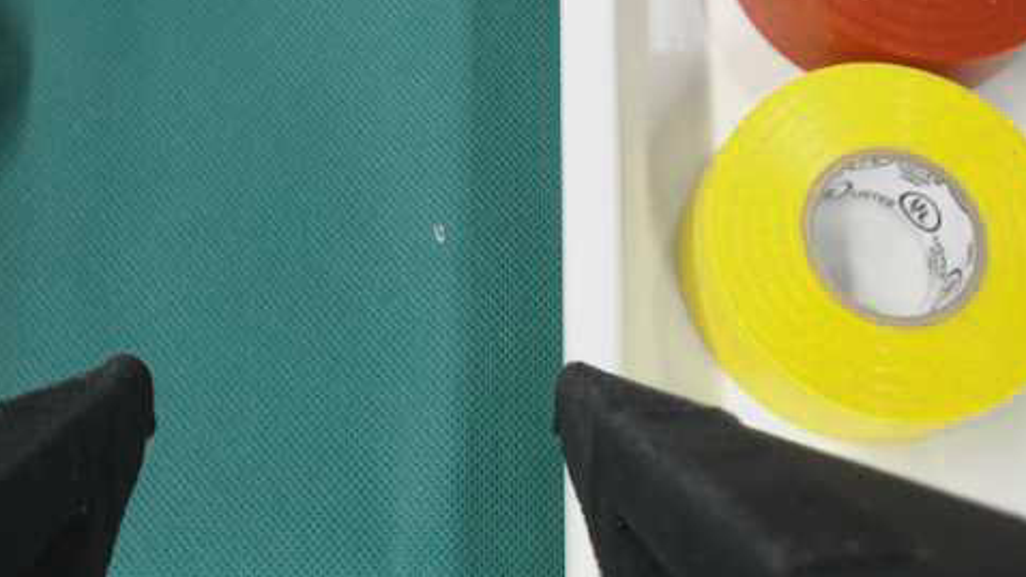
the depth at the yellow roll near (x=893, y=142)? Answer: ~27.1 cm
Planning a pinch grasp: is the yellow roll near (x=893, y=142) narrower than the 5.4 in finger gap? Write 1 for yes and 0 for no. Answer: 1
